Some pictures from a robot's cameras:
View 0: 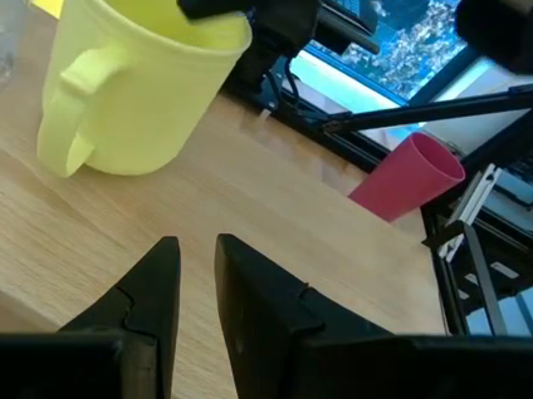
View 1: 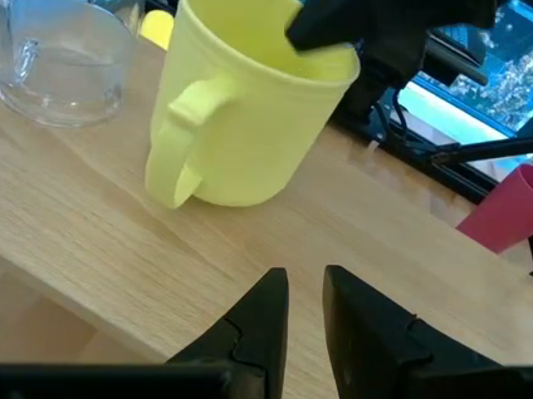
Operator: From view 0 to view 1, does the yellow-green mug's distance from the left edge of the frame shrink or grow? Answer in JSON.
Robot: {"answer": "grow"}
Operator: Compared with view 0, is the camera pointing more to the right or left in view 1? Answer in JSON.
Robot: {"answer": "left"}
